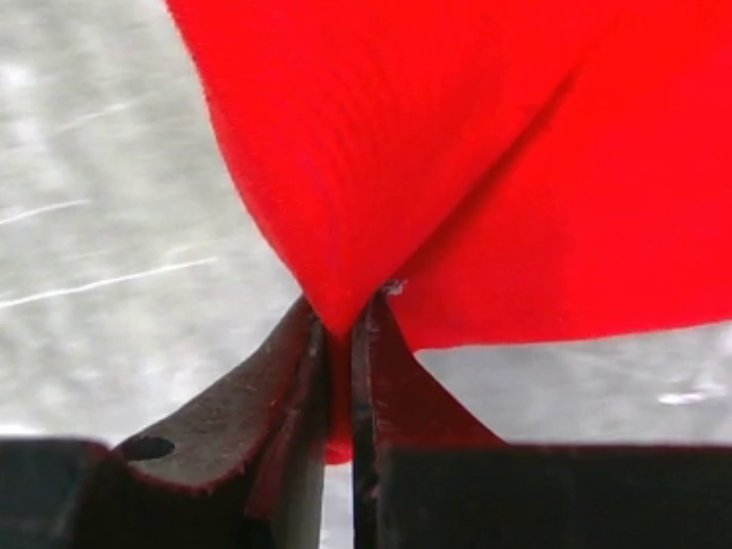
> Is distance camera to pixel column 75, row 228 smaller than 40 cm?
A: Yes
B: No
A
> Is distance camera to pixel column 265, row 393 smaller than 5 cm?
A: Yes
B: No
B
> Is distance camera to pixel column 8, row 93 smaller than 11 cm?
A: No
B: Yes
A
> Is distance camera to pixel column 148, row 416 smaller than 50 cm?
A: No
B: Yes
B
